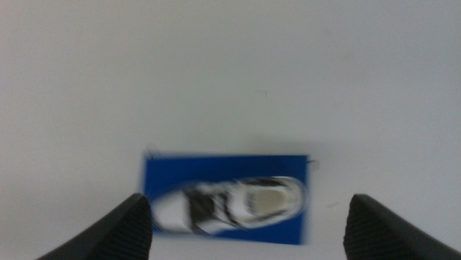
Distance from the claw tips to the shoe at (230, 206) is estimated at 0.204 m.
